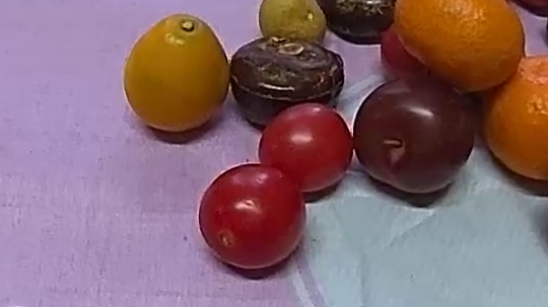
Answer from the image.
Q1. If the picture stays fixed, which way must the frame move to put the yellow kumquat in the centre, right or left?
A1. Left

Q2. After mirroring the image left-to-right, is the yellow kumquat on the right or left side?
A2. Right

